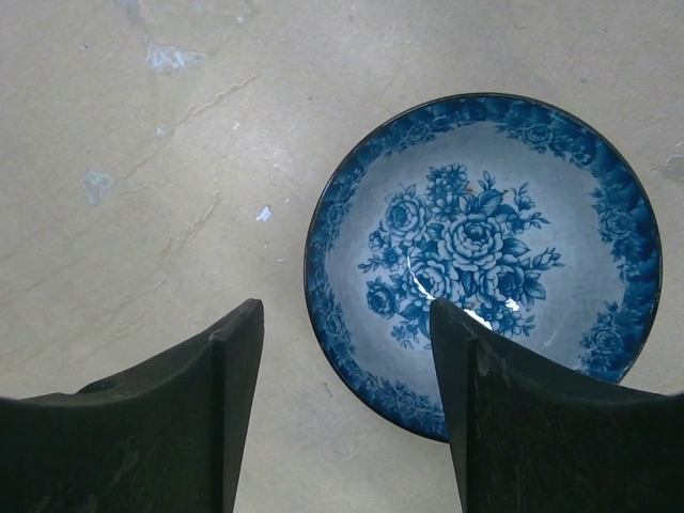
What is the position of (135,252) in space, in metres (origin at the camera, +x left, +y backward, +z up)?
(0.105, -0.206, 0.005)

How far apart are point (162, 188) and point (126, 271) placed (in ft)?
0.149

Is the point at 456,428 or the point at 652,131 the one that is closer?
the point at 456,428

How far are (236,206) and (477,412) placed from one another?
14.8 cm

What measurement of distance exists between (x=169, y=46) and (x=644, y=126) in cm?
22.2

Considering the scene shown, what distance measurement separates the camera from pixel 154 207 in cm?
20.3

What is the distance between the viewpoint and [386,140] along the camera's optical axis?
14.2 cm

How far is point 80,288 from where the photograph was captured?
0.209 metres

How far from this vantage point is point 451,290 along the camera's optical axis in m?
0.186

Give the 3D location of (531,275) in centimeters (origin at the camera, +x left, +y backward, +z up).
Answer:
(-7.7, -17.7, -0.6)

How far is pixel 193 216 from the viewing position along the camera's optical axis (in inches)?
7.96

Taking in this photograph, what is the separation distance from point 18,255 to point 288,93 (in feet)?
0.522

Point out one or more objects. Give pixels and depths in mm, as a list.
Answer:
- blue-and-white floral bowl [481, 241]: 181 mm

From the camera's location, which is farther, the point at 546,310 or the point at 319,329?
the point at 546,310

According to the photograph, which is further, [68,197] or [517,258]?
[68,197]

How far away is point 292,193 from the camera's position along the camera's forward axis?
19.8cm

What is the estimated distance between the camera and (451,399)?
0.116m

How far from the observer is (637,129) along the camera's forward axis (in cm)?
18.5
